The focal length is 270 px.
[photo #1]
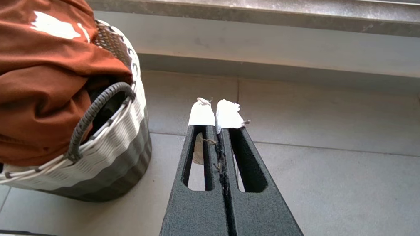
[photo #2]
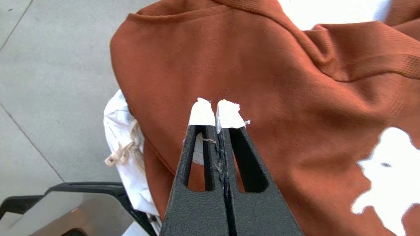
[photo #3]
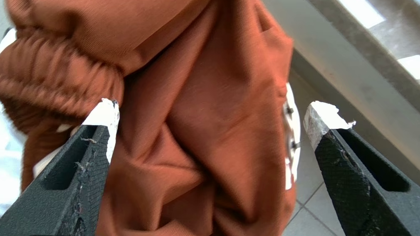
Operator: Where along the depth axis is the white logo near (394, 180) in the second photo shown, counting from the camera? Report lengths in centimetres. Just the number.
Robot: 19.6
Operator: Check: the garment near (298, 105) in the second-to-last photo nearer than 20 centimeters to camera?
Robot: yep
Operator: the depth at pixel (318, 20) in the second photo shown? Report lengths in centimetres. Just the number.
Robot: 19.3
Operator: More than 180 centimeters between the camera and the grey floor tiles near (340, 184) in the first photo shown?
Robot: nope
